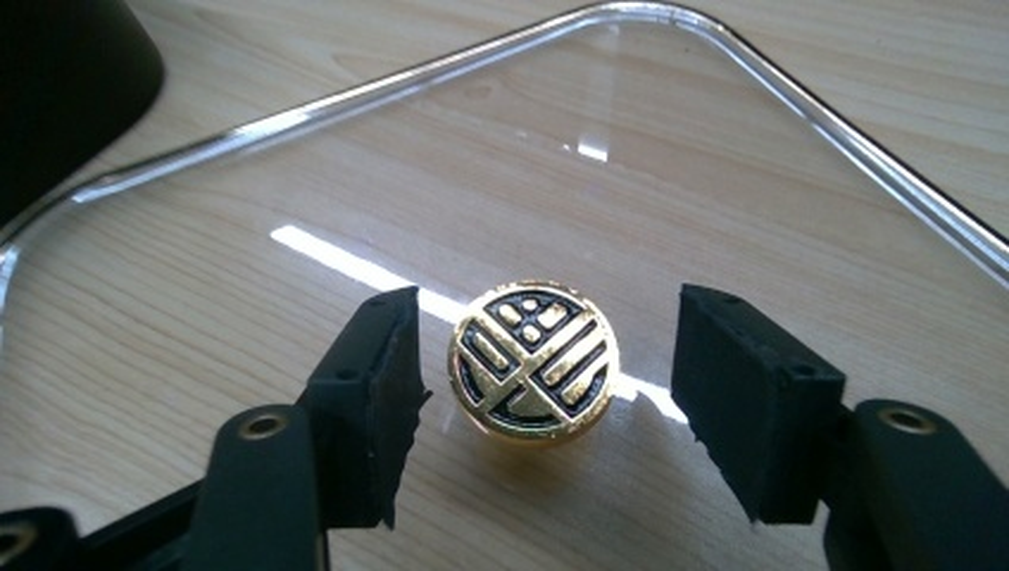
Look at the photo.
Would you mind estimating how wide the round gold knob is? Reply in plain English.
Answer:
Just about 3.2 cm.
Camera distance of the round gold knob? Reply in plain English.
Answer:
Maybe 9.9 cm.
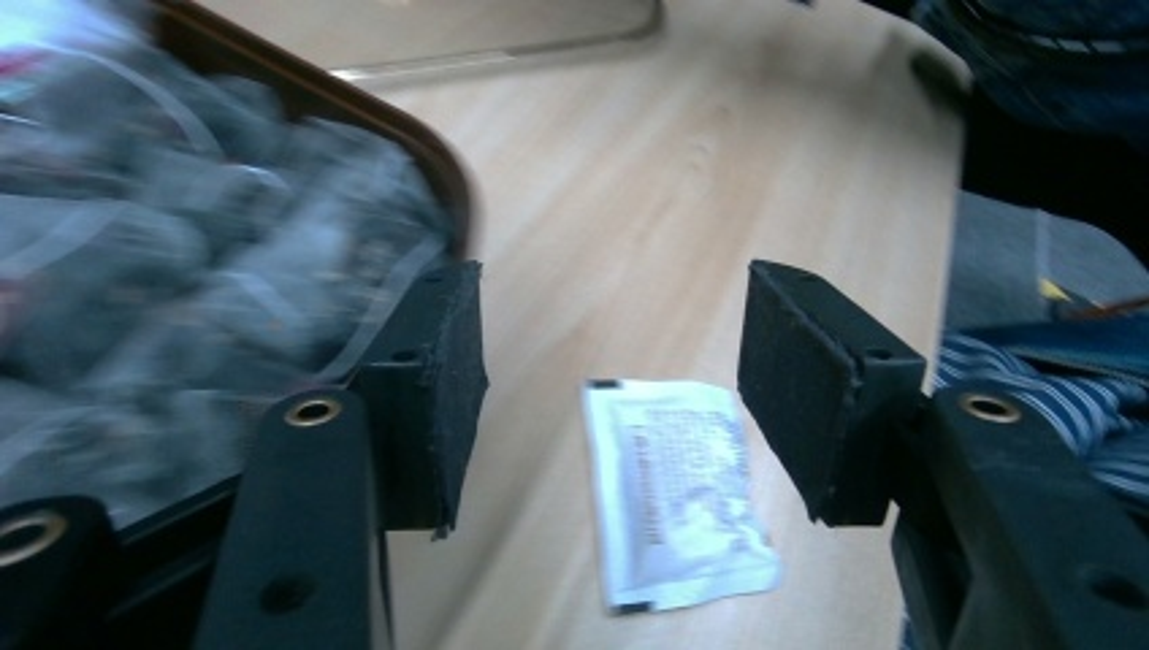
Camera distance of the packet @ 686,553? Reply in plain English.
Answer:
Maybe 16.5 cm.
